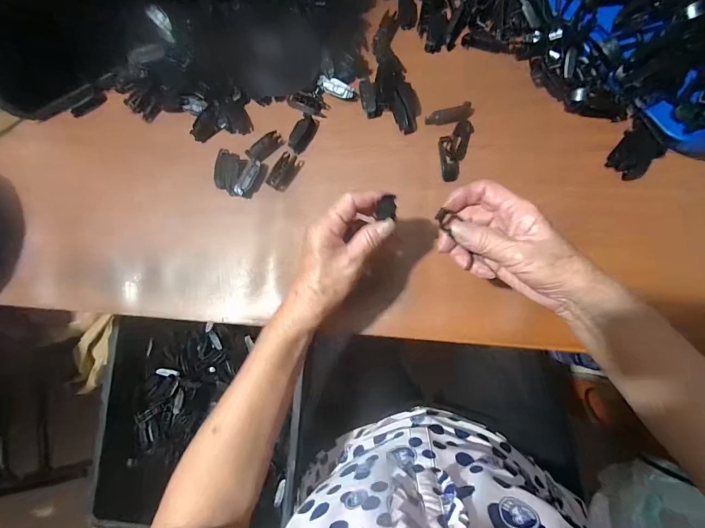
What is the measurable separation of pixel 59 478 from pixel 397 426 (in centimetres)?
102.2

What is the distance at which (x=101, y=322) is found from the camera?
0.901 metres

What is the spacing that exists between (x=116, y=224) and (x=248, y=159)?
0.652 feet

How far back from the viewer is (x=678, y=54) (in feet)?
1.195

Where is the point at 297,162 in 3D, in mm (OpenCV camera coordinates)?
(-69, -128, 435)

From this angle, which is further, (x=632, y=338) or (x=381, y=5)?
(x=381, y=5)

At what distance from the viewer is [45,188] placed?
0.471 meters

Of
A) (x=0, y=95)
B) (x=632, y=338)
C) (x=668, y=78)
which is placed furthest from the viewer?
(x=0, y=95)

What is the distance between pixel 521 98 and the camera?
16.83 inches

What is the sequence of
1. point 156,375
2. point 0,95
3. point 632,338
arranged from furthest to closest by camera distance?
point 156,375 > point 0,95 > point 632,338

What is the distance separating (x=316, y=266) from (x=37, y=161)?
46.4 cm

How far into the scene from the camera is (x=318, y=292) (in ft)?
0.971

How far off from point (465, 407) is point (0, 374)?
1036mm

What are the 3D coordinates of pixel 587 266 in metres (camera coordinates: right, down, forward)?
(0.175, 0.002, 0.257)

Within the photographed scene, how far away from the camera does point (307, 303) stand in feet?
0.983

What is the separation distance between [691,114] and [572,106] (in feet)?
0.367

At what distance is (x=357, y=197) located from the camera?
0.306m

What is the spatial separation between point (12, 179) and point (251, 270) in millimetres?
367

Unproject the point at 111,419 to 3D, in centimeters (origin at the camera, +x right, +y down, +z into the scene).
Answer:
(-51.2, 33.0, 73.6)

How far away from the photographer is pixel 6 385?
0.815 meters

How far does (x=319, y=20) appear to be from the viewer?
16.36 inches

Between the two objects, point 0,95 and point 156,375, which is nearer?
point 0,95
